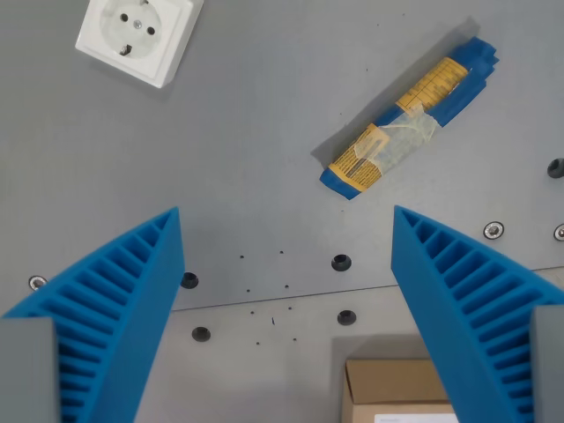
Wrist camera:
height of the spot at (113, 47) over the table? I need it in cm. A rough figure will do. About 5 centimetres
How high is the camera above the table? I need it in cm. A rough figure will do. About 42 centimetres
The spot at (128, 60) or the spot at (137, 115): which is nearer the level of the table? The spot at (137, 115)
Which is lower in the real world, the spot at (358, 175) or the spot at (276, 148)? The spot at (276, 148)
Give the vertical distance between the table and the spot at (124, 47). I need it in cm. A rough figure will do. About 4 centimetres
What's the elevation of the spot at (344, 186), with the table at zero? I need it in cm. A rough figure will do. About 4 centimetres
